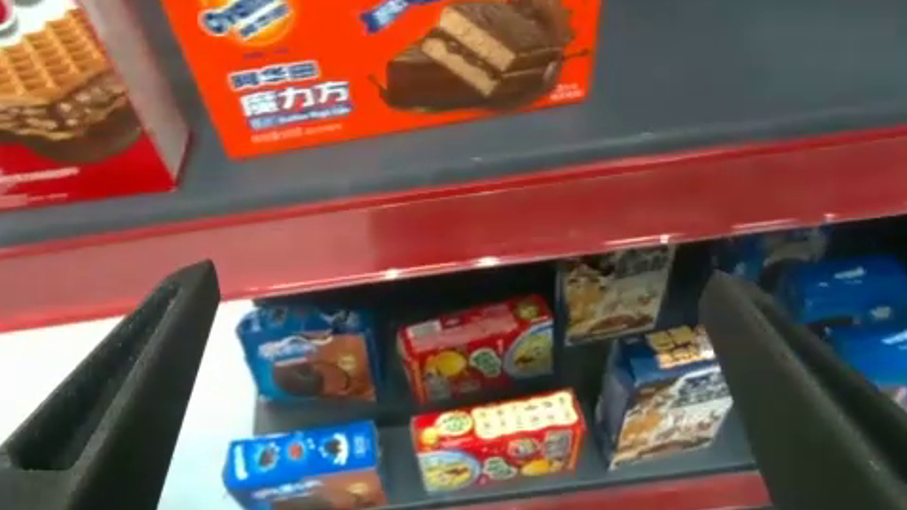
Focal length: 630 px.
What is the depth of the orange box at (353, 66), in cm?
22.3
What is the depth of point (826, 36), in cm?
25.5
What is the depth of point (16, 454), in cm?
8.0
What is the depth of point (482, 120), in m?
0.240
